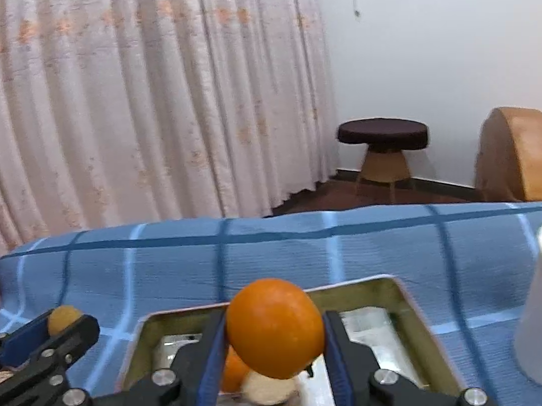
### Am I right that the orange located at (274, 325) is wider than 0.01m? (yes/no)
Yes.

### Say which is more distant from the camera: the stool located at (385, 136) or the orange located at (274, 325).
The stool.

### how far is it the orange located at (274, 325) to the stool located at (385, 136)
1.849m.

